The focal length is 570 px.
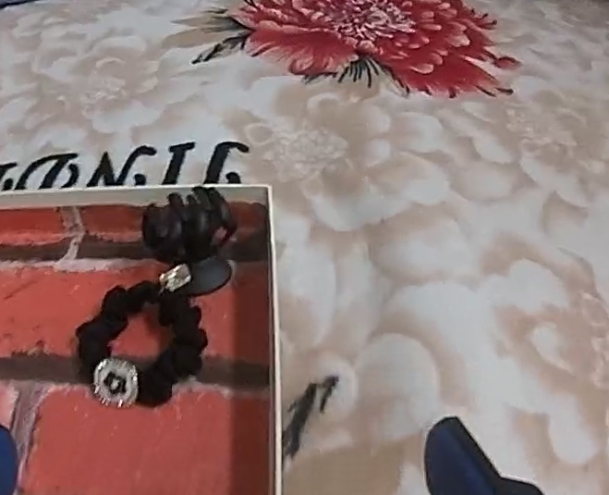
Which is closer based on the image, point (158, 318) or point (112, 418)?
point (112, 418)

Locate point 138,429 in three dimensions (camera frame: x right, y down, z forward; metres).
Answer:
(-0.075, 0.084, 0.245)

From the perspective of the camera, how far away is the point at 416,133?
39.6 centimetres

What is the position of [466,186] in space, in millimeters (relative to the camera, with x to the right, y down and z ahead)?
(106, -39, 359)

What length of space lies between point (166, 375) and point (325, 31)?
14.99 inches

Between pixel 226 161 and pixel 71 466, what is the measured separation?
0.223 metres

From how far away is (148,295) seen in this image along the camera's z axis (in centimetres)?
28.0

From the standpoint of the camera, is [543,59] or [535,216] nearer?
[535,216]

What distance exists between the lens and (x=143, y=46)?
1.630ft

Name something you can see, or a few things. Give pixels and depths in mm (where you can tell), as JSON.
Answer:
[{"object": "shallow white tray", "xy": [271, 397]}, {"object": "silver charm", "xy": [115, 382], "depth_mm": 251}]

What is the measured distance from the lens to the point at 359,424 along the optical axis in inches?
9.95

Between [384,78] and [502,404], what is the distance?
11.31 inches

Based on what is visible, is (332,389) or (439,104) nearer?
(332,389)

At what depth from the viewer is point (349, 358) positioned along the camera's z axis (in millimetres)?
279

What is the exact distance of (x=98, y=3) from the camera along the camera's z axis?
0.576 meters

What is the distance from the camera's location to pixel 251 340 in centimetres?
28.4

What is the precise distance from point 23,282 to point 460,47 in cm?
42.5

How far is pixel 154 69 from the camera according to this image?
464 mm
